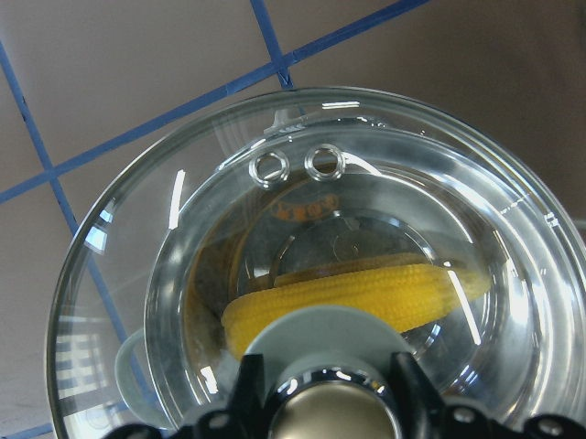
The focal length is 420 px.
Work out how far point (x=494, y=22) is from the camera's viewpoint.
12 inches
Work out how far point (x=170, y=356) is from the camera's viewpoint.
10 inches
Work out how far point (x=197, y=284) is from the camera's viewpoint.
10 inches
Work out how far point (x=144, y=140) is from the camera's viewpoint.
15 inches
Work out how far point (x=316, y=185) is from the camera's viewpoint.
10 inches
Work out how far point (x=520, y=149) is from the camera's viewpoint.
13 inches
